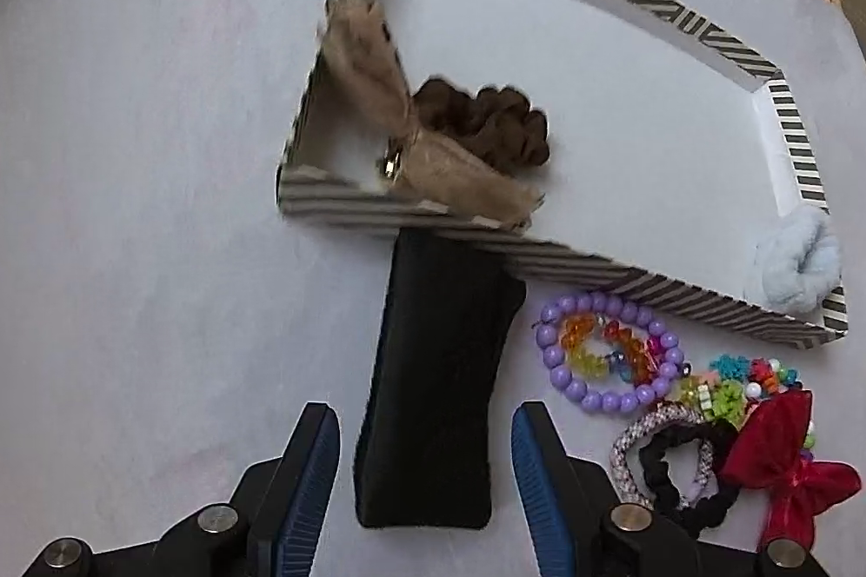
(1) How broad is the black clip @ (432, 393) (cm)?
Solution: 4.3
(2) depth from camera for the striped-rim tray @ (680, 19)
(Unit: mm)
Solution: 321
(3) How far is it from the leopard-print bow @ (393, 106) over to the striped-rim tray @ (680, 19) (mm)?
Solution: 261
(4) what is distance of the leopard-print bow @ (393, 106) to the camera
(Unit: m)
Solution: 0.196
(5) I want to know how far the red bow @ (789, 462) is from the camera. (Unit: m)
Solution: 0.217
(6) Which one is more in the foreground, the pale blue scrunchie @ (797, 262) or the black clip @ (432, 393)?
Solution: black clip
